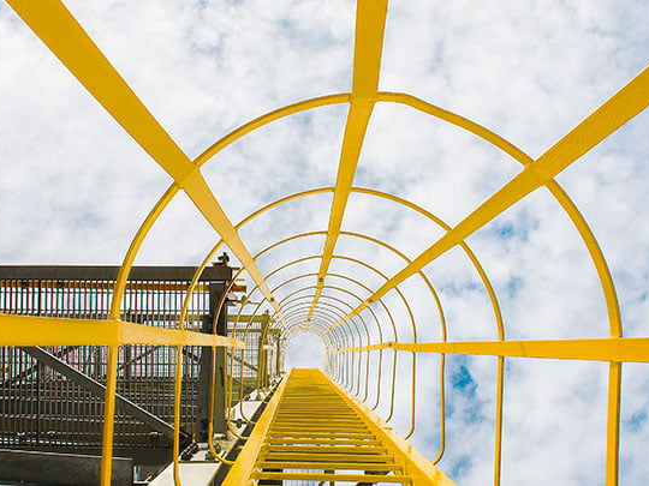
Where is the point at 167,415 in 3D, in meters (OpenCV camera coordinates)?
(-1.70, 1.87, 6.50)

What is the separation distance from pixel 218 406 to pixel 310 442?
4.58 feet

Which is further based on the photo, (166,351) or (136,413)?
(166,351)

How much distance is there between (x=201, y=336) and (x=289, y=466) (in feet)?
3.47

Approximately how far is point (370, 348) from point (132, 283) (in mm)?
4728

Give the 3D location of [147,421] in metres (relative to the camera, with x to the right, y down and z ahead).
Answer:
(-1.65, 1.66, 5.59)

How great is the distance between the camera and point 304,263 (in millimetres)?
8923

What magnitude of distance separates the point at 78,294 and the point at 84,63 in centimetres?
543

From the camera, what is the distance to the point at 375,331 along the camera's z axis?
38.4 ft

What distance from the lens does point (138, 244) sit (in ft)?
7.34

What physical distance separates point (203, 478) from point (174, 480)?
0.87 meters

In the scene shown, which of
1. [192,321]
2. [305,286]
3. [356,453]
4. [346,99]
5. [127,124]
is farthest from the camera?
[305,286]

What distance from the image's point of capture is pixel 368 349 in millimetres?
10275

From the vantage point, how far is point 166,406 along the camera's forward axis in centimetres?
650

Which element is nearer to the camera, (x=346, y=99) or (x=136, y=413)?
(x=346, y=99)

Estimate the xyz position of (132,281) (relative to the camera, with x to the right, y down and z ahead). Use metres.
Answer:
(-2.00, 0.40, 6.28)

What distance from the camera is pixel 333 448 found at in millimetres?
4992

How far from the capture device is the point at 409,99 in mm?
2450

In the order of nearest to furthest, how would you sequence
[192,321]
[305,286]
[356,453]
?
[356,453] → [192,321] → [305,286]

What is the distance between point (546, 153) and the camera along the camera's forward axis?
7.20 feet

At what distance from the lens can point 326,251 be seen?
5.82m

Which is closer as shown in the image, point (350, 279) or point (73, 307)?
point (73, 307)

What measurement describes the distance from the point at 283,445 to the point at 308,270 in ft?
14.7
